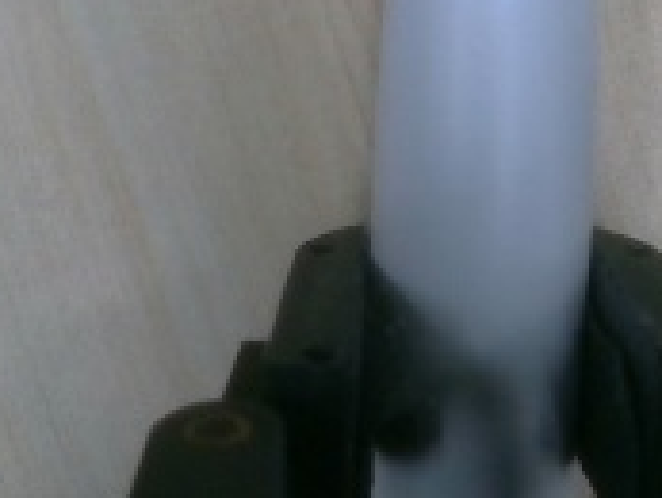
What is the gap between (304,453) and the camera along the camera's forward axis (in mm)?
73

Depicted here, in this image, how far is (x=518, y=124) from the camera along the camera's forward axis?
0.262 ft

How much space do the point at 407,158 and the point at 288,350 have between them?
0.023 meters

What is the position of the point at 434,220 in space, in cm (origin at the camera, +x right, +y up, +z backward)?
(1.1, 0.3, -8.3)

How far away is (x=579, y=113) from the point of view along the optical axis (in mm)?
82

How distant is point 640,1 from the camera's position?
0.336 ft

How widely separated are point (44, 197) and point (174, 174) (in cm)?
1.9

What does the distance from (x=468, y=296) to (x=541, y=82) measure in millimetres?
22

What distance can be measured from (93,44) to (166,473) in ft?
0.220

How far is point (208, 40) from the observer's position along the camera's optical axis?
0.360 feet

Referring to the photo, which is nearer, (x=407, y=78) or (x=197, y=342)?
(x=407, y=78)

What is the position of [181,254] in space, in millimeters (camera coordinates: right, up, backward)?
(-20, -1, -118)

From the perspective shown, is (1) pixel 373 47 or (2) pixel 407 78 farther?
(1) pixel 373 47

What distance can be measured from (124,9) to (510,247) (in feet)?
0.201

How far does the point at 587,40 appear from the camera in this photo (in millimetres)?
82

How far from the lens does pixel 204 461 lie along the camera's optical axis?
0.066 m

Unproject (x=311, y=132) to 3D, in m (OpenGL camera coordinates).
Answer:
(-0.002, 0.016, -0.111)

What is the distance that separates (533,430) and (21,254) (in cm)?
7.6

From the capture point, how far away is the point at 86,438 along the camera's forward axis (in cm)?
12.7

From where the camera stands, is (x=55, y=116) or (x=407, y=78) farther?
(x=55, y=116)

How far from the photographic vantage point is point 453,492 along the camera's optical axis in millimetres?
87
